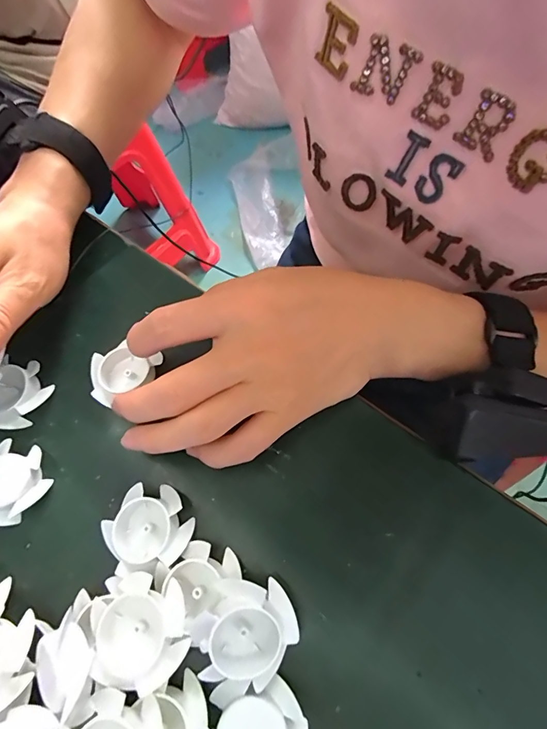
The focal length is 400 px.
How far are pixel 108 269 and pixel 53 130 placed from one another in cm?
8.7

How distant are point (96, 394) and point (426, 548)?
7.11 inches

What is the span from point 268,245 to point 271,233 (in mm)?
38

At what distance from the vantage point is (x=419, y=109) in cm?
19.9

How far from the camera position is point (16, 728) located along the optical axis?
0.505 feet

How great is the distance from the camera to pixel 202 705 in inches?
6.36

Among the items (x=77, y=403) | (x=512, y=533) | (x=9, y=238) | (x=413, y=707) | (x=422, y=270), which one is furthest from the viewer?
(x=422, y=270)

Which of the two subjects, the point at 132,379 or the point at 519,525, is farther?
the point at 132,379

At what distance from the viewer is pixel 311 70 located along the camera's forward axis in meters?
0.218

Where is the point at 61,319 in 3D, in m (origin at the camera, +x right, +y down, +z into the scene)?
(-0.134, -0.028, 0.254)

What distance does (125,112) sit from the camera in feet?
0.950

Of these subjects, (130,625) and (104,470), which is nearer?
(130,625)

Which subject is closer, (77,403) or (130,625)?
(130,625)

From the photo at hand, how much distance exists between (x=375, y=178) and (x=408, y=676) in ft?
0.802

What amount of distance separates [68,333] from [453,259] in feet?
0.772

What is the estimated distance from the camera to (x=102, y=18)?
0.275 metres

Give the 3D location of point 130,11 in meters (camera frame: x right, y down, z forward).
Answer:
(-0.101, -0.249, 0.285)

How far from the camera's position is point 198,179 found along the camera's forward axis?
1295mm

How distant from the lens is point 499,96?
17.6 centimetres

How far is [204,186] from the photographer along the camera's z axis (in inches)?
50.96

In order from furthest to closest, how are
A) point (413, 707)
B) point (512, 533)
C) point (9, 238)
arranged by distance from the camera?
point (9, 238) → point (512, 533) → point (413, 707)

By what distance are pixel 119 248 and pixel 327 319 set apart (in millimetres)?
165

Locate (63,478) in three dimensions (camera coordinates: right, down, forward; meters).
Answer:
(-0.112, 0.061, 0.215)
